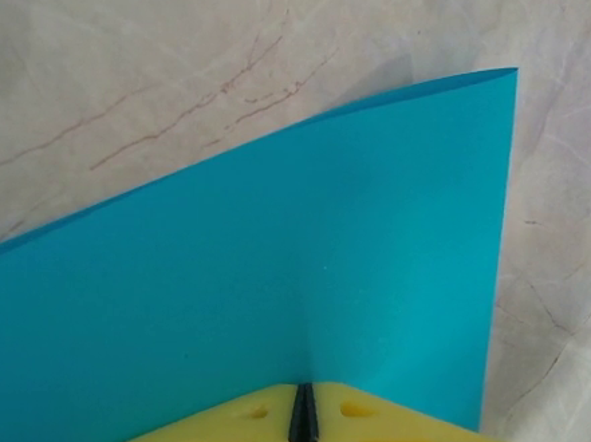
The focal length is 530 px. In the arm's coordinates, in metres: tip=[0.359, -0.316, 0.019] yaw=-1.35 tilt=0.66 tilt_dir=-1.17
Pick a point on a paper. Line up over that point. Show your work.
Paper: pixel (280, 249)
Spot straight below the gripper: (301, 407)
Error right in the image ≈ -0.005 m
Error up in the image ≈ 0.033 m
Image right, in the arm's axes = (cos(yaw), sin(yaw)) = (cos(-1.35), sin(-1.35)) = (0.219, -0.976)
Image up, in the arm's axes = (-sin(yaw), cos(yaw)) = (0.976, 0.219)
Move = error right × image right + error up × image up = -0.005 × (0.219, -0.976) + 0.033 × (0.976, 0.219) = (0.031, 0.012) m
Target = tip + move = (0.359, -0.316) + (0.031, 0.012) = (0.390, -0.304) m
Length of the move = √(0.031² + 0.012²) = 0.033 m
Lined up to begin with (within 0.02 m)? 0.033 ≥ 0.02, so no
